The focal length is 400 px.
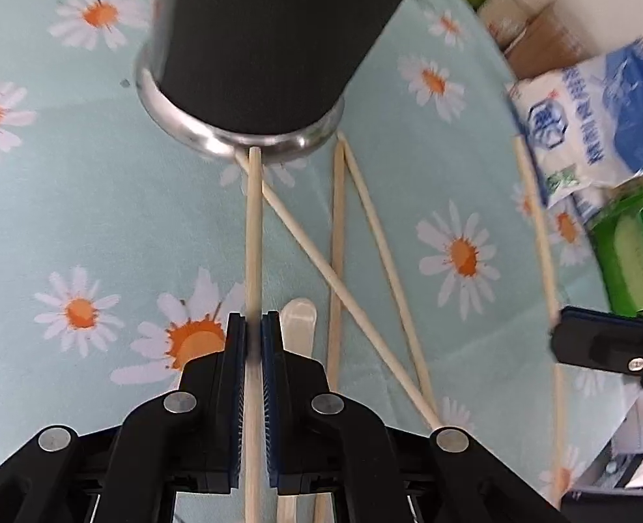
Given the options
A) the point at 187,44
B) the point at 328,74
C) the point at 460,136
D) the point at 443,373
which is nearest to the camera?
the point at 187,44

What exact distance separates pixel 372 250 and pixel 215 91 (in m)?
0.107

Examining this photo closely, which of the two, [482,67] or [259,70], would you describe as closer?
[259,70]

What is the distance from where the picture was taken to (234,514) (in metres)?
0.142

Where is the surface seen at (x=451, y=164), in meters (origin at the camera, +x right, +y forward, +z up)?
(0.085, 0.246, 0.060)

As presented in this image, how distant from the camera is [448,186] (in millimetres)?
239

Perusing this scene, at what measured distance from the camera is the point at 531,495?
0.057 m

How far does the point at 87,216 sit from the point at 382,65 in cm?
21.0

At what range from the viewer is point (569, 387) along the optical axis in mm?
241

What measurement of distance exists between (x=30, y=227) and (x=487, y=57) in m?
0.375

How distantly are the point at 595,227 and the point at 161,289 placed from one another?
345mm

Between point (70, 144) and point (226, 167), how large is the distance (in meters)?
0.078

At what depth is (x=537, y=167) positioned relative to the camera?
286 mm

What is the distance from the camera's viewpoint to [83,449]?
0.063m

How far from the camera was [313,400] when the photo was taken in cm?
8.4

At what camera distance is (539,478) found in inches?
8.28

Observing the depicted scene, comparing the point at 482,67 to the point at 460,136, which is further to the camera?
the point at 482,67

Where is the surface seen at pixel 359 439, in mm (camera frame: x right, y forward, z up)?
(8, 74, -35)

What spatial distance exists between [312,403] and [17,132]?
0.592ft

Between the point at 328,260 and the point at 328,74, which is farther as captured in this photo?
the point at 328,260

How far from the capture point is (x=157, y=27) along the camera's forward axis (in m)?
0.141

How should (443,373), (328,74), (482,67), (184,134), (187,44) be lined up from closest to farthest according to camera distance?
1. (187,44)
2. (328,74)
3. (184,134)
4. (443,373)
5. (482,67)

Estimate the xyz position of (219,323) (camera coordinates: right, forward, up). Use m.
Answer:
(-0.042, 0.163, -0.026)
